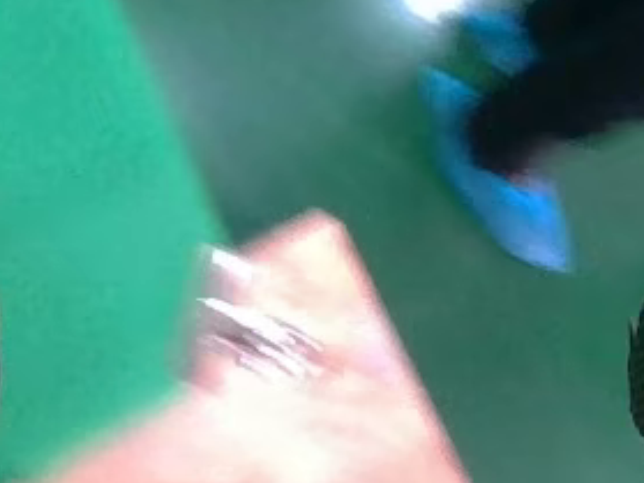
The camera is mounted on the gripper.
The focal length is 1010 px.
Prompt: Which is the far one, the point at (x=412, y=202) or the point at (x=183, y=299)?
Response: the point at (x=412, y=202)

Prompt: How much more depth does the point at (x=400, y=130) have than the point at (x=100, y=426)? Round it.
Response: 26 inches

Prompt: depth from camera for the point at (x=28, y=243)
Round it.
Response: 19 inches

